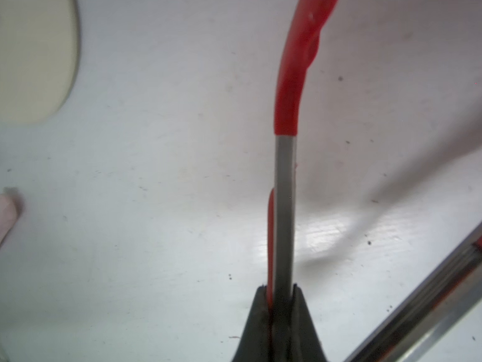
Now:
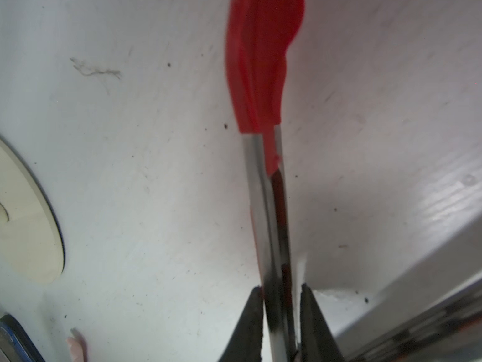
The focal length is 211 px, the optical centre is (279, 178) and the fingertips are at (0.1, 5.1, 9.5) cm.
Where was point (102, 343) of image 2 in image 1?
[53, 216]
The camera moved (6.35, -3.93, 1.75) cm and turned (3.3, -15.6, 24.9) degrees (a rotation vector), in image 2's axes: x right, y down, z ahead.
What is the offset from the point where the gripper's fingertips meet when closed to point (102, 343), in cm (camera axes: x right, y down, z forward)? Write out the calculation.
In image 1: (53, 216)
Lens distortion: small
Corrected for the turn = (53, 216) rotated by (-3.3, 15.6, -24.9) degrees = (176, 285)
Disparity in x = 176 − 102 = 74 px
Pixels from centre = 176 − 279 = -103 px
Depth = (focal length × move right − pixels from centre × move ahead) ÷ disparity = (211 × 6.35 − (-103) × 1.75) ÷ 74 = (1339.85 − (-180.25)) ÷ 74 = 1520.1 ÷ 74 = 20.5 cm
Right of the camera ≈ -17.3 cm
Down from the camera ≈ 15.0 cm
From the fingertips = (right, down, depth) − fingertips = (-17.3, 15.0, 20.5) − (0.1, 5.1, 9.5) = (-17.4, 9.9, 11.0) cm
Between the fingers? no
